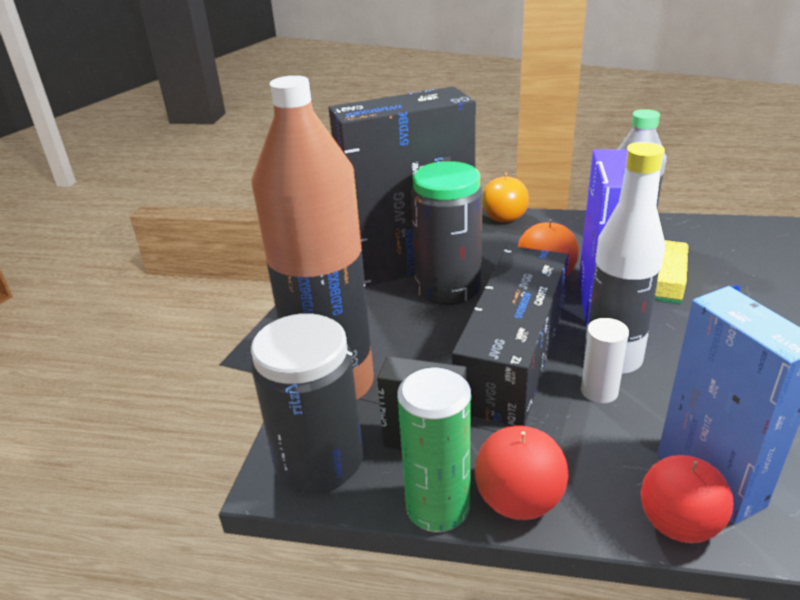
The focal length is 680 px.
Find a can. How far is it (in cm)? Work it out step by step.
Location: (435, 448)
Opposite edges: (402, 450), (469, 450)
Size in the image = 469 - 402 = 67 px
True size ≈ 5.0 cm
Distance from the camera = focal length × true size / size in the image = 680 × 5.0 / 67 = 50.7 cm
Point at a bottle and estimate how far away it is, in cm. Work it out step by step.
Location: (631, 254)
Opposite edges: (597, 250), (660, 262)
Size in the image = √((660 - 597)² + (262 - 250)²) = 64 px
True size ≈ 5.7 cm
Distance from the camera = focal length × true size / size in the image = 680 × 5.7 / 64 = 60.6 cm
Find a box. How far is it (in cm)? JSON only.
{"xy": [512, 333], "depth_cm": 64.1}
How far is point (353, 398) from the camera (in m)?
0.566
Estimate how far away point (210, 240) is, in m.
2.171
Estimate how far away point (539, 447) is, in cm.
53.1
